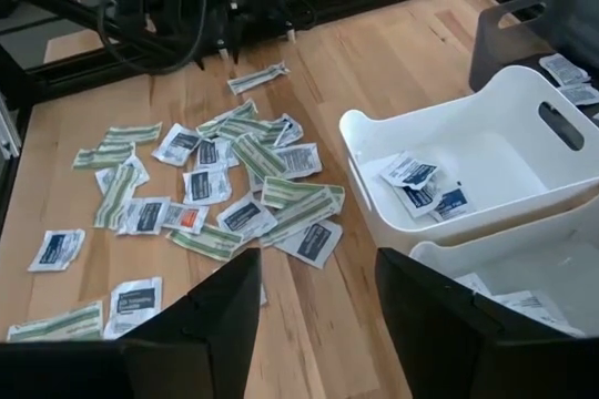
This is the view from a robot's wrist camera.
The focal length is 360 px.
(1) Which edge of the pale-green-and-white strip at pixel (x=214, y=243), right or left as the camera sees it, should a person grab to hold it at the end farthest from the gripper?
Solution: left
(2) If the white sachet at pixel (x=62, y=243) were turned to face the pale-green-and-white strip, would it be facing to the right or left in the photo?
Solution: right
(3) Would you agree or disagree that, from the camera's view, the white sachet at pixel (x=62, y=243) is not on the gripper's left?
Solution: disagree
